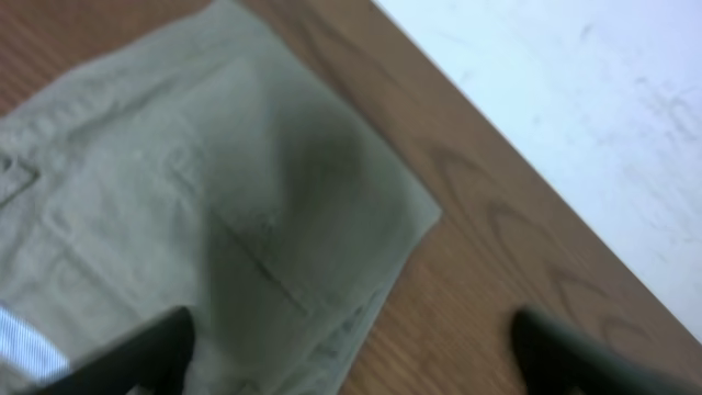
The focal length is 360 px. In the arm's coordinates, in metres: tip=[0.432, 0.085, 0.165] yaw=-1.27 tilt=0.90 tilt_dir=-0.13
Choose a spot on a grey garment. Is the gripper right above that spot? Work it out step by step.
Grey garment: at (208, 192)
Where the gripper would land: (236, 322)
Offset right in the image ≈ -0.028 m
Offset up in the image ≈ 0.078 m
Image right, in the arm's axes = (cos(yaw), sin(yaw)) = (cos(-1.27), sin(-1.27)) = (0.296, -0.955)
Image up, in the arm's axes = (-sin(yaw), cos(yaw)) = (0.955, 0.296)
Move = offset right × image right + offset up × image up = -0.028 × (0.296, -0.955) + 0.078 × (0.955, 0.296) = (0.066, 0.050) m
New position = tip + move = (0.432, 0.085) + (0.066, 0.050) = (0.498, 0.135) m
Length of the move = √(0.066² + 0.050²) = 0.083 m
Lined up (within 0.02 m)? 0.083 ≥ 0.02, so no
